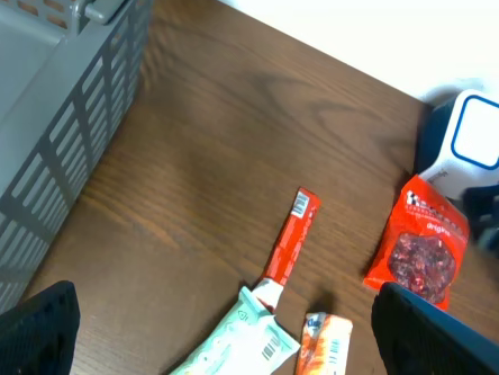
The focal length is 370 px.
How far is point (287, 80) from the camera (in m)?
0.519
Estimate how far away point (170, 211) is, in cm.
42.4
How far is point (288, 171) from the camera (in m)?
0.471
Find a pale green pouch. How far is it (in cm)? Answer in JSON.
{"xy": [248, 346], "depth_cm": 36.8}
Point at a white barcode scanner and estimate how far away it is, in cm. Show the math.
Position in the image: (463, 145)
Edges: (448, 196), (478, 93)
Span in pixels = sqrt((478 - 448)**2 + (196 - 93)**2) = 107 px
Actual span ~ 14.0 cm
Depth = focal length * actual span / span in pixels = 370 * 14.0 / 107 = 48.4 cm
